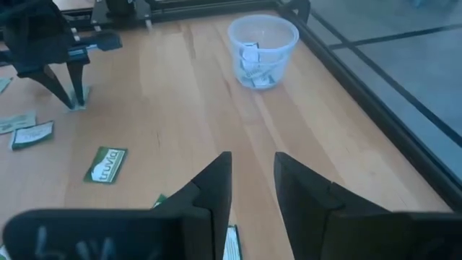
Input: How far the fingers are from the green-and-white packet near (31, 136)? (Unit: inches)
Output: 14.2
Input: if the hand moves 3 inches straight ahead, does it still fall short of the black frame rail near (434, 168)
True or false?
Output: True.
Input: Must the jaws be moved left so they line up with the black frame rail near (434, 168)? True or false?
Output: False.
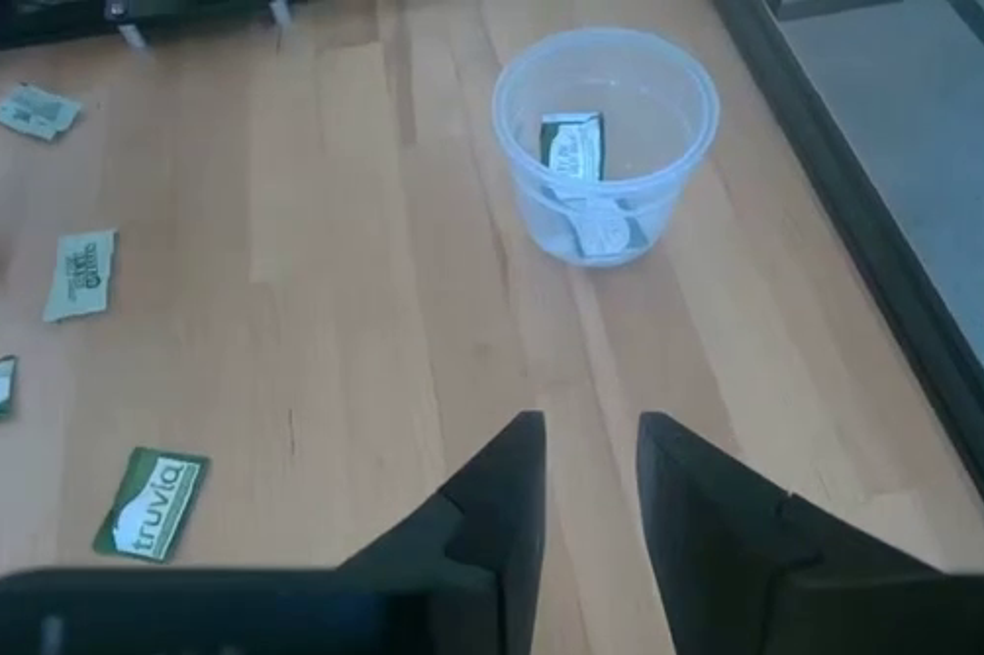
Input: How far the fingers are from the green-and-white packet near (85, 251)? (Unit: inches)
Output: 15.3
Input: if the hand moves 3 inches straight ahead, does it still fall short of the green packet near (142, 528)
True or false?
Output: True.
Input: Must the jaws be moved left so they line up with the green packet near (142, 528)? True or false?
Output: True.
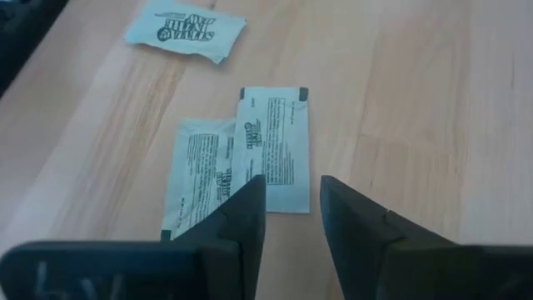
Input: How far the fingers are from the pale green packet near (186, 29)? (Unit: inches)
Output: 4.3
